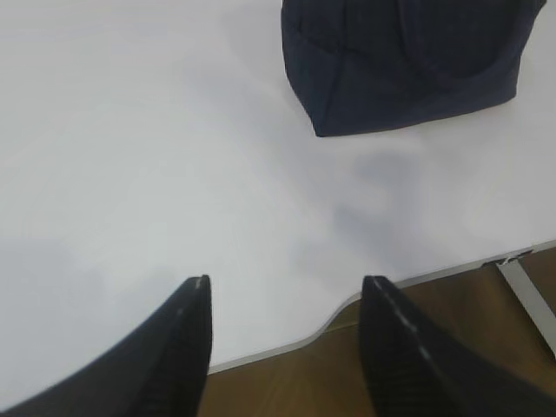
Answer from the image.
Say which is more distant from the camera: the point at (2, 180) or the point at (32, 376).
The point at (2, 180)
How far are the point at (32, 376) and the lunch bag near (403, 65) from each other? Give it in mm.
370 millimeters
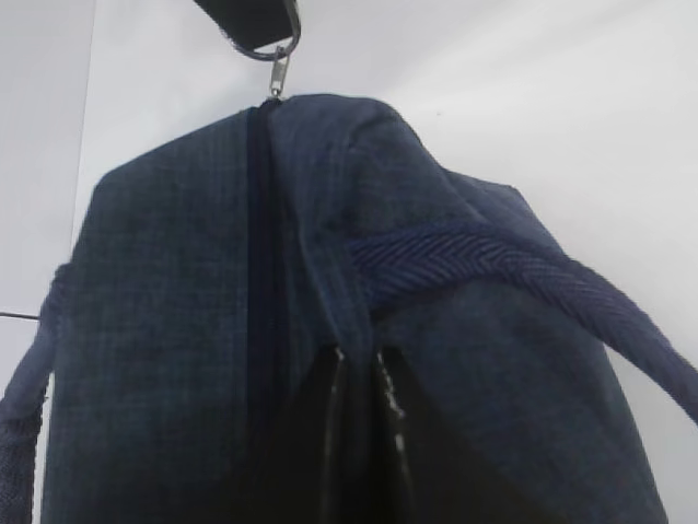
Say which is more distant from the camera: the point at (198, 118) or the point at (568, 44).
The point at (198, 118)
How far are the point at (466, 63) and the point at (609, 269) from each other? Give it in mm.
138 millimeters
